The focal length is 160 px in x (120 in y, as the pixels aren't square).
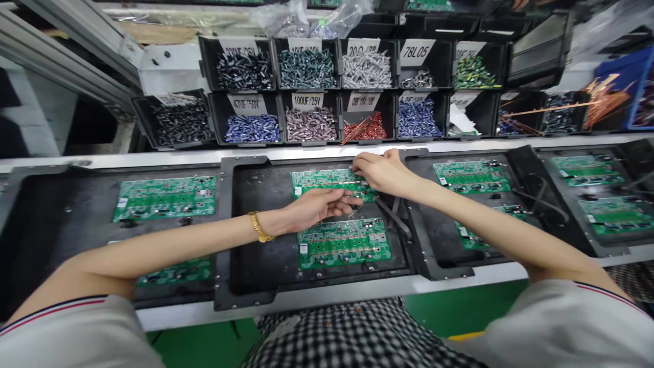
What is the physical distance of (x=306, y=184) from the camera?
313 millimetres

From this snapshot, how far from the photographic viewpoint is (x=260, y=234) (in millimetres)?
200

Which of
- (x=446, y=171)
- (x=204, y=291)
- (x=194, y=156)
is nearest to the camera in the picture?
(x=204, y=291)

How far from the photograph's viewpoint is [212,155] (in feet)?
1.050

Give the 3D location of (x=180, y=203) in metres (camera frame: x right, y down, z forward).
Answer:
(-0.266, 0.045, 0.295)

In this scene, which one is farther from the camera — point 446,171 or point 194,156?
point 446,171

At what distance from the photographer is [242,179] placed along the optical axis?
0.310m

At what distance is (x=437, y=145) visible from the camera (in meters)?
0.362

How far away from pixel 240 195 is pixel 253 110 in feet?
0.786

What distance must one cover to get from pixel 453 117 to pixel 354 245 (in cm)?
44.3

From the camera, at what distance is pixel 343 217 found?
0.301 m

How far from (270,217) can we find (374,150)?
10.84 inches

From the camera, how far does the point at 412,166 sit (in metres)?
0.350

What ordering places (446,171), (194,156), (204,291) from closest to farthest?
1. (204,291)
2. (194,156)
3. (446,171)

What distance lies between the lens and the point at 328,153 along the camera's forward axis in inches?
13.59

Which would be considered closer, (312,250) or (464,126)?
(312,250)

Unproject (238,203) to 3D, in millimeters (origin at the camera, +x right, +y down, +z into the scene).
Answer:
(-161, 46, 299)

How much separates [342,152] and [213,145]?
0.880 ft

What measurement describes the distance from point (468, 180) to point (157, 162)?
2.065ft

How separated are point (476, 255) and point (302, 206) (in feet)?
1.135

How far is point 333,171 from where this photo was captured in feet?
1.072

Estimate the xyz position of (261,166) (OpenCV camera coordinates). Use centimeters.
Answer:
(-12.6, -4.9, 32.1)

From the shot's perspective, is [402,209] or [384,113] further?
[384,113]
